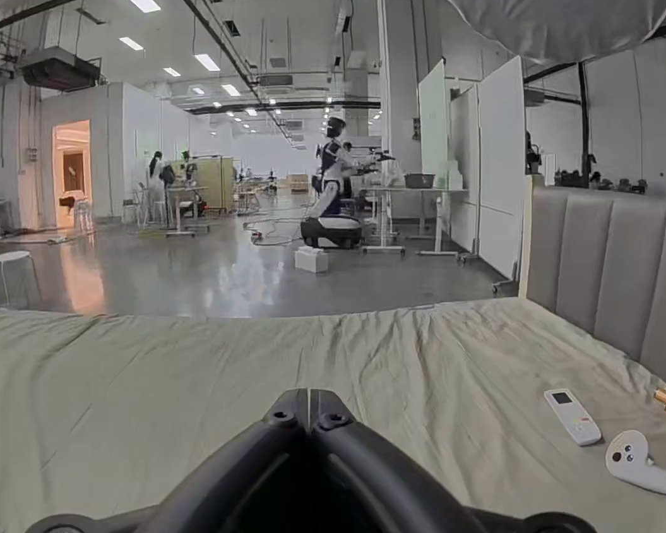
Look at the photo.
For this image, determine the depth of pixel 264,296. Give it in cm. Answer in a sentence. -> In this image, the depth of pixel 264,296 is roughly 267 cm.
What's the as-the-crow-flies distance from pixel 268,117 to pixel 505,368 in cm? Answer in a sentence. -> The segment joining pixel 268,117 and pixel 505,368 has a length of 694 cm.
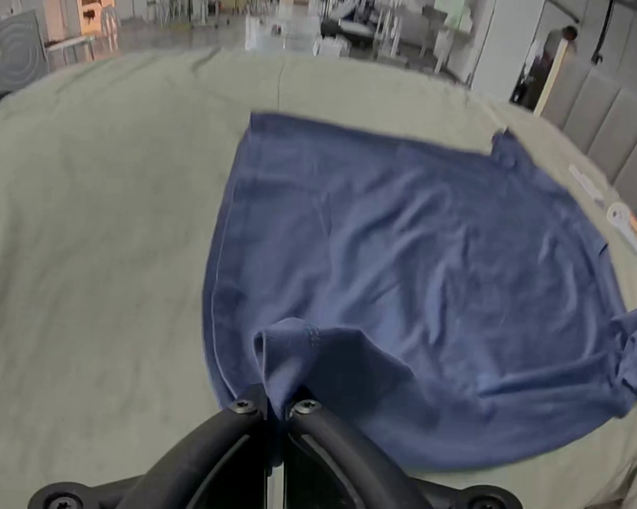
For this image, determine the depth of pixel 176,310. Give it in cm. Answer in a sentence. -> In this image, the depth of pixel 176,310 is roughly 20 cm.
What's the as-the-crow-flies distance from pixel 392,135 to pixel 522,309 in cm? Answer in a sentence. -> The segment joining pixel 392,135 and pixel 522,309 has a length of 33 cm.
